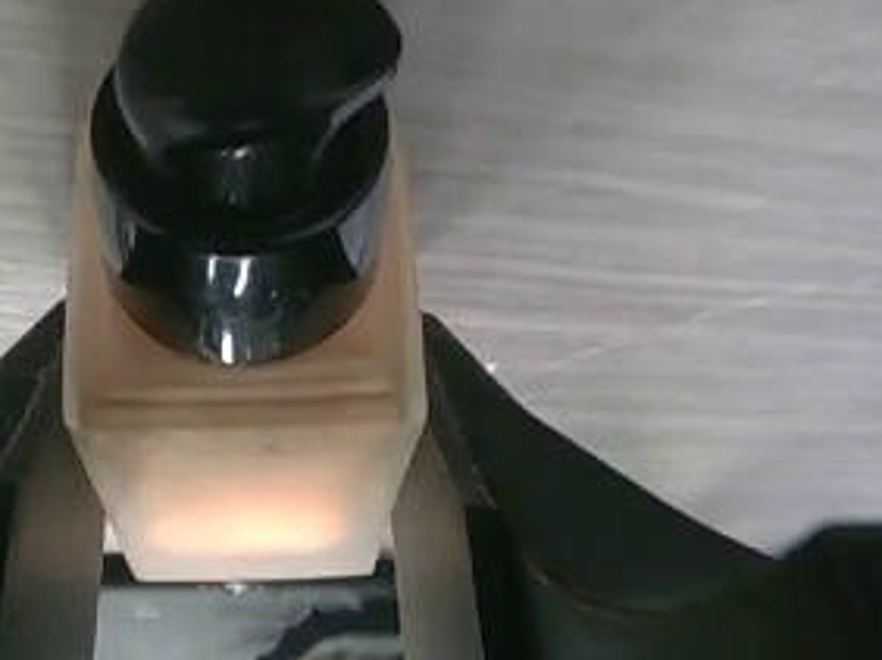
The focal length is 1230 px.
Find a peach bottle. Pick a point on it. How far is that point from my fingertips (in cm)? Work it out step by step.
Where the fingertips would meet: pixel (253, 331), depth ≈ 14.9 cm
Peach bottle: pixel (226, 455), depth ≈ 11.3 cm
Ahead = object depth − fingertip depth = 11.3 − 14.9 = -3.6 cm
Right of the fingertips ≈ -0.2 cm
Down from the fingertips ≈ 0.7 cm
Straight-line distance = √(ahead² + right² + down²) = √((-3.6)² + (-0.2)² + 0.7²) = 3.7 cm
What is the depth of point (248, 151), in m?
0.09
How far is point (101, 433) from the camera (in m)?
0.11
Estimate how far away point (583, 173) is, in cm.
15.0
